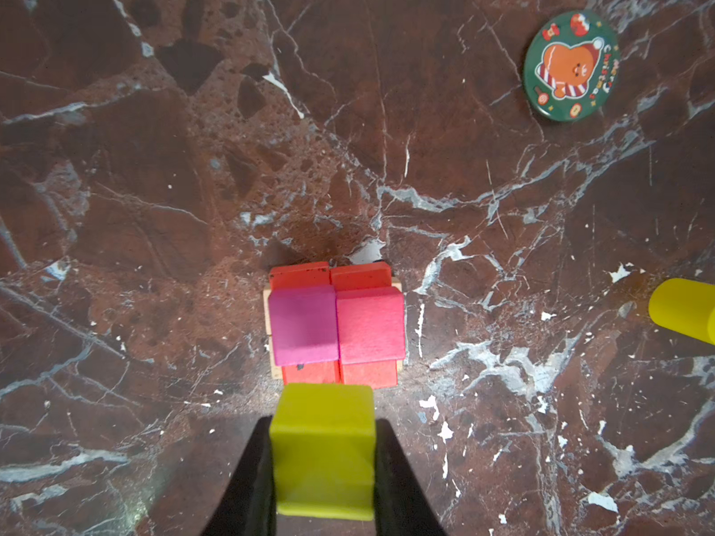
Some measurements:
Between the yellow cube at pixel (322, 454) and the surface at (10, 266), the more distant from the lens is the surface at (10, 266).
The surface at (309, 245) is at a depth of 17.0 cm.
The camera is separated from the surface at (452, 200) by 17.7 cm.
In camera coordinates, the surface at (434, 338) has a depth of 19.1 cm.
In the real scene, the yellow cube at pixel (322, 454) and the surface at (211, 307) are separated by 12.0 cm, point to point.
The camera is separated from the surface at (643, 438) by 22.7 cm.
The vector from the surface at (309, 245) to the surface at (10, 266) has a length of 16.5 cm.
